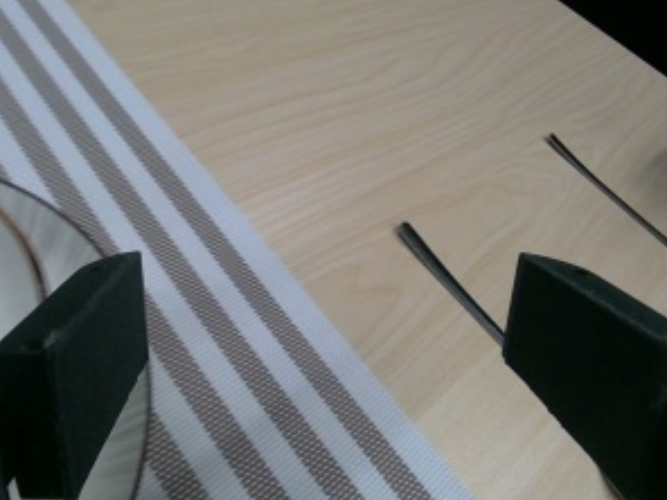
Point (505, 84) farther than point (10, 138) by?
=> ~7.5 inches
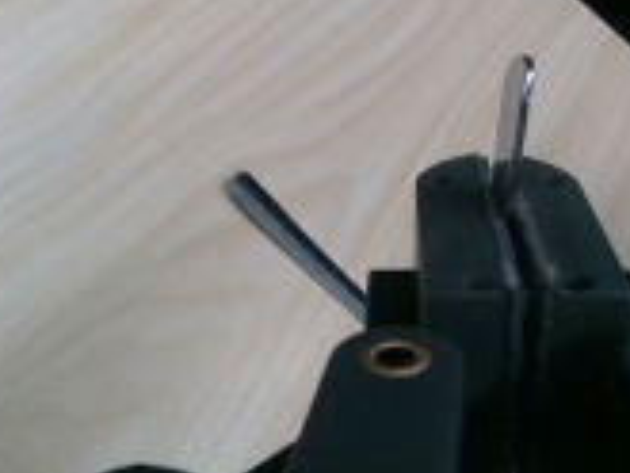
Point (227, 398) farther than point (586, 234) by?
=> ~5.0 inches
